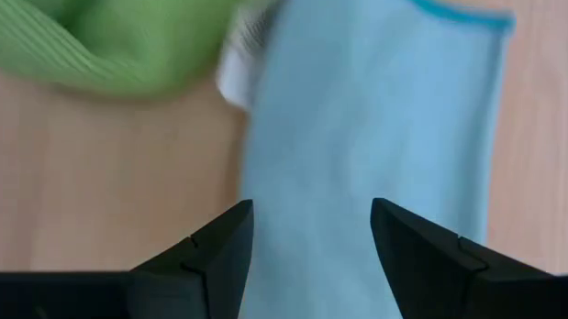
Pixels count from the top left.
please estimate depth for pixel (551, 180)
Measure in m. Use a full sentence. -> In this image, the depth of pixel (551, 180) is roughly 0.173 metres.
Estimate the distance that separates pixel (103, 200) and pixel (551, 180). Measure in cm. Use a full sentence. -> The vector from pixel (103, 200) to pixel (551, 180) has a length of 23.6 centimetres.
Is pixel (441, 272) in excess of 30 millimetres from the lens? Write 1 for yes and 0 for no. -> 1
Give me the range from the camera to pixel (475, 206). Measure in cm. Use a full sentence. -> In this image, the depth of pixel (475, 206) is roughly 16.1 centimetres.
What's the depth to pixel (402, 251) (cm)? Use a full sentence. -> The distance from the camera to pixel (402, 251) is 8.3 centimetres.
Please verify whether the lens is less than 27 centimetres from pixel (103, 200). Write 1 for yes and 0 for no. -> 1
